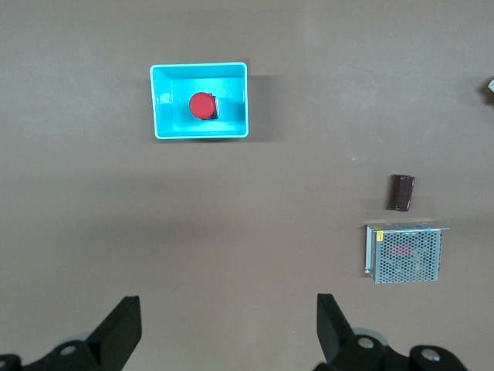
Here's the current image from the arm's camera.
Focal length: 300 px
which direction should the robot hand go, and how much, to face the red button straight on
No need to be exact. Just 6 cm to the left and 16 cm up.
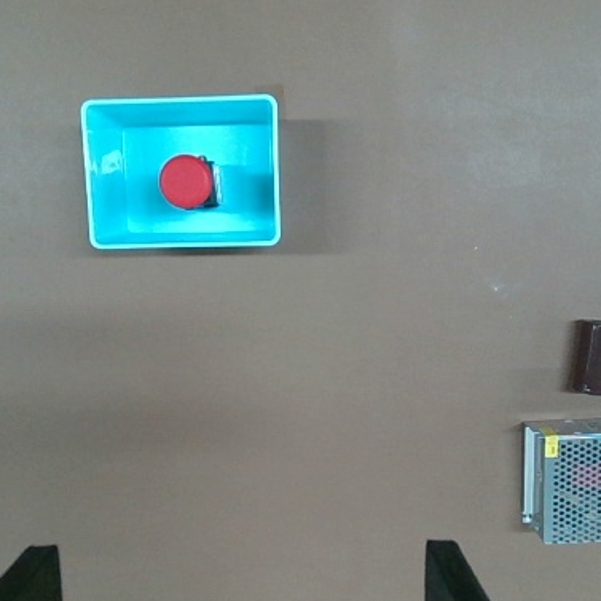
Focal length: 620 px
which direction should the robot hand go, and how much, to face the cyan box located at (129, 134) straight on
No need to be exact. Just 12 cm to the left and 19 cm up.
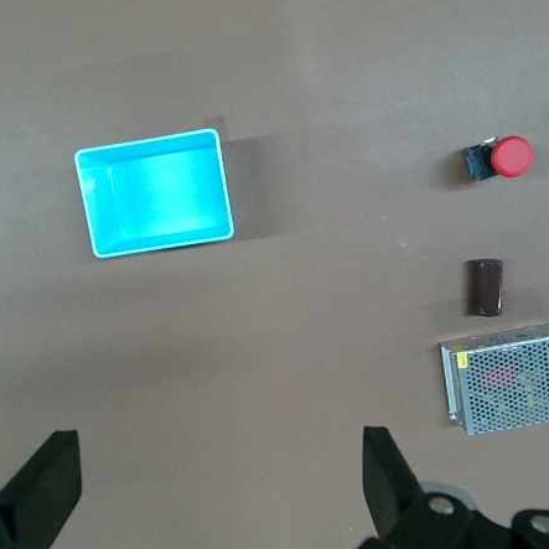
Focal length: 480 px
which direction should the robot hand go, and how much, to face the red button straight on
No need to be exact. Just 26 cm to the right and 14 cm up.
